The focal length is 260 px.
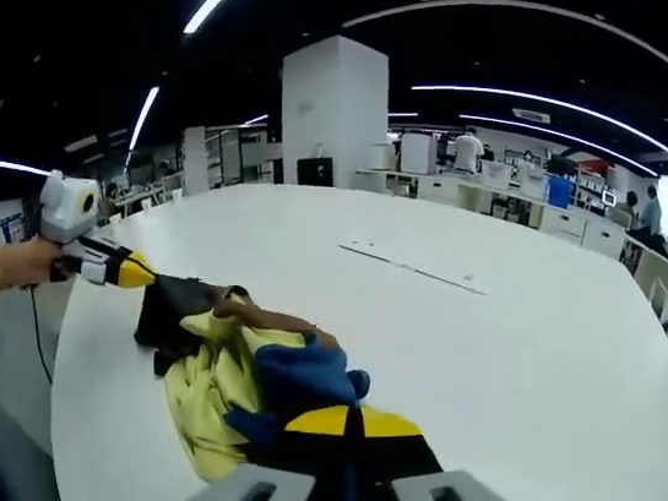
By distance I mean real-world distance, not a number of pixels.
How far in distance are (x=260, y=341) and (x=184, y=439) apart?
10.9 cm

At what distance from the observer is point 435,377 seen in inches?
7.92

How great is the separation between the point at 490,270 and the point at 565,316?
168 mm

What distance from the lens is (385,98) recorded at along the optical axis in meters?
3.027

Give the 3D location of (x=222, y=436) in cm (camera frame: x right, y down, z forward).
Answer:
(-8.1, 12.5, 13.3)

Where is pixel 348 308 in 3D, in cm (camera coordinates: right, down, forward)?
(1.8, 7.2, 31.4)

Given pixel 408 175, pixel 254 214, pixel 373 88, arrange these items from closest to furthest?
pixel 254 214 → pixel 408 175 → pixel 373 88

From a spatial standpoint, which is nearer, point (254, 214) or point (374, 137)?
point (254, 214)

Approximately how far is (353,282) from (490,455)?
0.289 m

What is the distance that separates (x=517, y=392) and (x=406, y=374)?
0.114 m

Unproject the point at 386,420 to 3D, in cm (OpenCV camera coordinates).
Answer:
(2.0, 6.5, 8.2)

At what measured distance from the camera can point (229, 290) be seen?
9.44 inches

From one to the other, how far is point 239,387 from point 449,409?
16.7 cm

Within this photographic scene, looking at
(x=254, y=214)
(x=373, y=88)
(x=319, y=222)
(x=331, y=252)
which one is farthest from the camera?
(x=373, y=88)

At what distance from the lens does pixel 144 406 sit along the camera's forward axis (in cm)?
16.1

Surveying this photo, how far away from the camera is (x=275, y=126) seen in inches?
138.29

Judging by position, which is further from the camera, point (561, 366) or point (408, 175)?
point (408, 175)

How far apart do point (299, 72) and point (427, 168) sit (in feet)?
6.639

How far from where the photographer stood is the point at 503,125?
15.310 ft

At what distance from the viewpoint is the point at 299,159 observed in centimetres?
283.3

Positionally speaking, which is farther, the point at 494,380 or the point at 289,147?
the point at 289,147

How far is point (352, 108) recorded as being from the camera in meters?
2.683

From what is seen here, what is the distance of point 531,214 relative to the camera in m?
3.357
